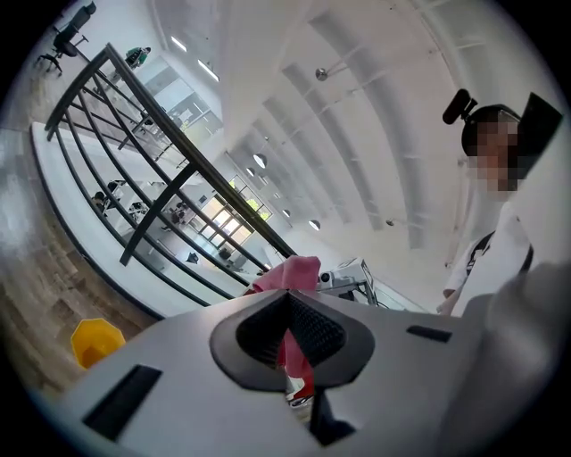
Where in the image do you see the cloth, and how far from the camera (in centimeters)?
(288, 274), 13.3 centimeters

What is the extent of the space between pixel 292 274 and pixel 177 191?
2.632 ft

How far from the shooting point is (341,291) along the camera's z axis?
0.177m

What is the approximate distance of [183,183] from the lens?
2.027 ft

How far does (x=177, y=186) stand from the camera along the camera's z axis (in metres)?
0.608

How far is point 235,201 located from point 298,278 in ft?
2.277

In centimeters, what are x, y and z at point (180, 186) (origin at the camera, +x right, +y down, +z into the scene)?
(-57.3, -21.1, 61.4)

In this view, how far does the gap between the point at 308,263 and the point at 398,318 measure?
99 millimetres

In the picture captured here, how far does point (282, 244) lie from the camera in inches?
35.94

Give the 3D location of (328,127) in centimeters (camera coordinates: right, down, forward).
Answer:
(103.0, -233.1, 273.0)

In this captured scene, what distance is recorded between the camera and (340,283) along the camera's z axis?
0.714 ft

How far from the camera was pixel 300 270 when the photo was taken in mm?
135

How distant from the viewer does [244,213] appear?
30.27 inches

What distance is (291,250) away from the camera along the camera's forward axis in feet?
3.141
